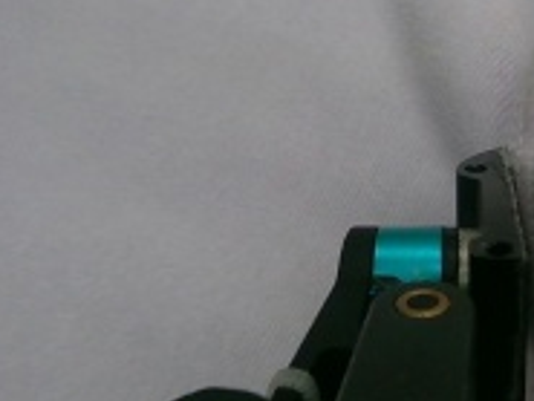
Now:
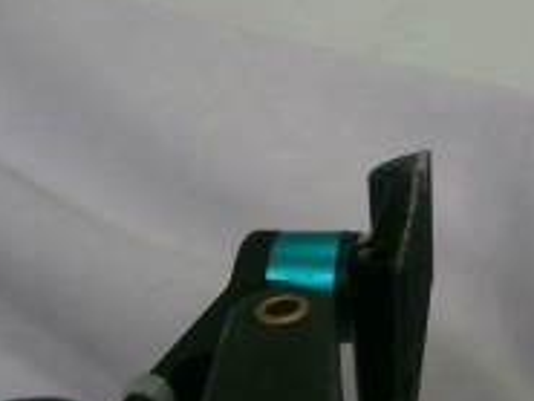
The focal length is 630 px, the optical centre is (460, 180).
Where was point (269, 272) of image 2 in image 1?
on the gripper
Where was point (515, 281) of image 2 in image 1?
hidden
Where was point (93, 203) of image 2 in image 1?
out of view
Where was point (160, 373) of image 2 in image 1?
on the gripper
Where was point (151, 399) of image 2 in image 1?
on the gripper
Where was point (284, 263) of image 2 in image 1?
on the gripper
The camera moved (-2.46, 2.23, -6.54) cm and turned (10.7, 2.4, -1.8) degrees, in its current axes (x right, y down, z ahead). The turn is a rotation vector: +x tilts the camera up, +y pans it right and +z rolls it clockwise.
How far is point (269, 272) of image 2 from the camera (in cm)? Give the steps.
In image 1: it moves with the camera, so can't triangulate
Depth by eye: about 7.9 cm
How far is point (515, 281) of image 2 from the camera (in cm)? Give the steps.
In image 1: hidden, so can't triangulate
Depth by eye: about 17.3 cm
